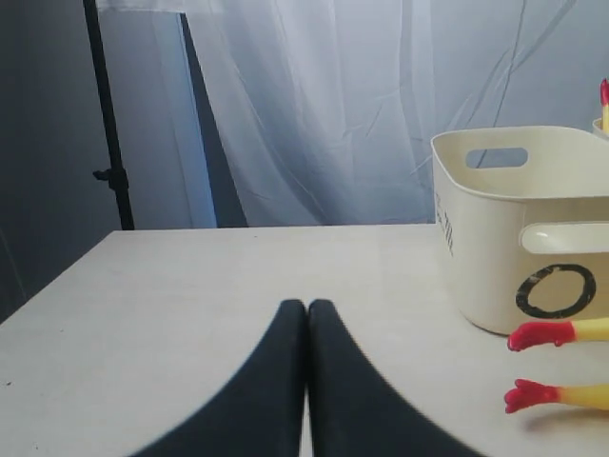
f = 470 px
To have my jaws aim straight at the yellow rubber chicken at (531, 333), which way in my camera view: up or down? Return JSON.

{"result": "down"}

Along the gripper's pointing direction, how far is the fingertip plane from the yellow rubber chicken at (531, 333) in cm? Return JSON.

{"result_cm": 16.5}

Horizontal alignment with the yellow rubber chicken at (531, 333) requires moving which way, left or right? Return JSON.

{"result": "right"}

